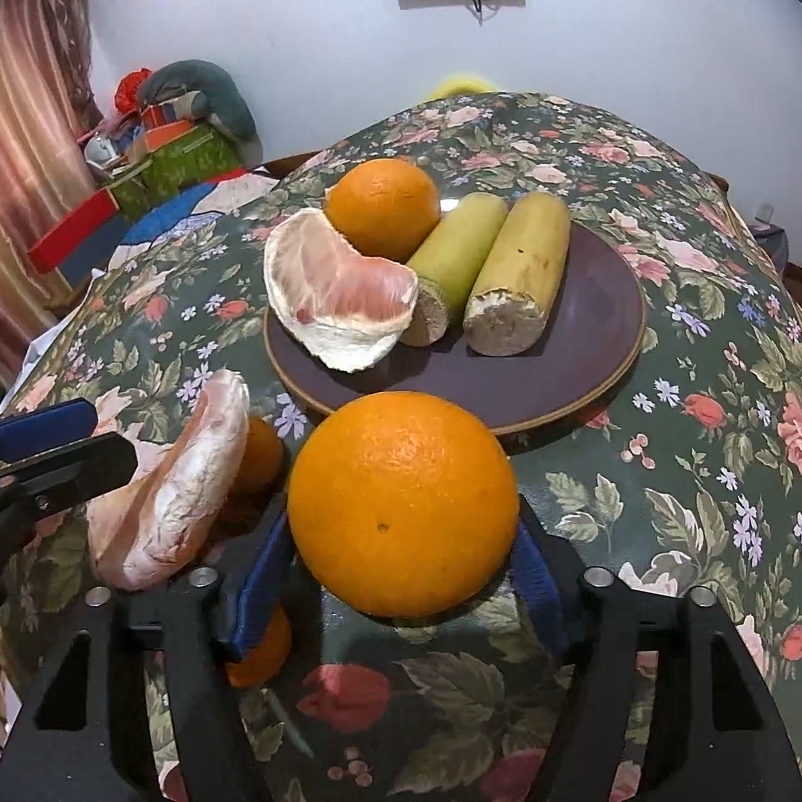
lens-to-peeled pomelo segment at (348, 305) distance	0.154 metres.
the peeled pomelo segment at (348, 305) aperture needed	0.048 metres.
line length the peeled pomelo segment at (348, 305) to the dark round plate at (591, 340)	0.106 metres.
